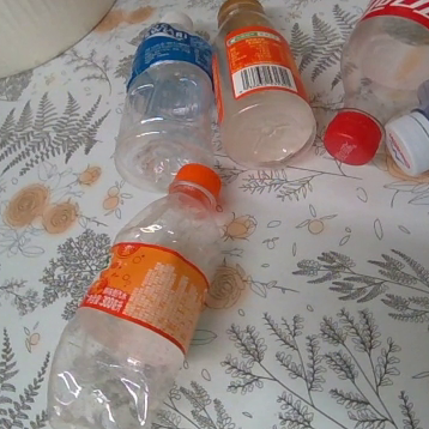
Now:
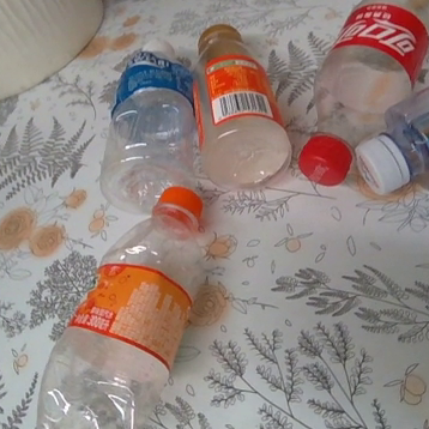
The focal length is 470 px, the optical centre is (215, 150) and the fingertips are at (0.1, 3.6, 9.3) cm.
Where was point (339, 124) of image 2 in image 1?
[367, 100]
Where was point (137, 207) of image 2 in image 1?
[152, 185]
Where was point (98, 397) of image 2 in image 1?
[111, 379]
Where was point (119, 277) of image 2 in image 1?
[133, 257]
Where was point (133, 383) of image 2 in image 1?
[147, 367]
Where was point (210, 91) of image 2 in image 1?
[230, 64]
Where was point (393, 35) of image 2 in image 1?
out of view
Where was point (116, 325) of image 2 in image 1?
[130, 306]
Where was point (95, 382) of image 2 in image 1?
[107, 365]
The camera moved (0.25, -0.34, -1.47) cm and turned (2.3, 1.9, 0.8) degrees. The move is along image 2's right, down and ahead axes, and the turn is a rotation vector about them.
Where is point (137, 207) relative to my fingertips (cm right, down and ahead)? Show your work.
Same point in image 1: (152, 185)
Lens distortion: small
Without the rotation = (152, 185) rotated by (-2.3, -1.9, -0.8) degrees = (136, 205)
Disparity in y = 205 - 207 = -2 px, too small to triangulate
Depth by eye ≈ 33.1 cm
Right of the camera = (x - centre x) · depth / focal length = (137 - 215) · 33.1 / 470 = -5.5 cm
Down from the camera = (y - centre y) · depth / focal length = (207 - 150) · 33.1 / 470 = 4.0 cm
Offset = (right, down, depth) - fingertips = (-5.5, 4.0, 33.1) - (0.1, 3.6, 9.3) = (-5.6, 0.4, 23.8) cm
If I closed now, would that point be between the fingertips? no
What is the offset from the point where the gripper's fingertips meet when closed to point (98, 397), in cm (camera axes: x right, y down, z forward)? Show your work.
Same point in image 1: (111, 379)
Lens distortion: small
Without the rotation = (111, 379) rotated by (-2.3, -1.9, -0.8) degrees = (96, 406)
Disparity in y = 406 - 397 = 9 px, too small to triangulate
Depth by eye ≈ 21.1 cm
Right of the camera = (x - centre x) · depth / focal length = (98 - 215) · 21.1 / 470 = -5.3 cm
Down from the camera = (y - centre y) · depth / focal length = (397 - 150) · 21.1 / 470 = 11.1 cm
Offset = (right, down, depth) - fingertips = (-5.3, 11.1, 21.1) - (0.1, 3.6, 9.3) = (-5.4, 7.5, 11.8) cm
If I closed now, would that point be between the fingertips? no
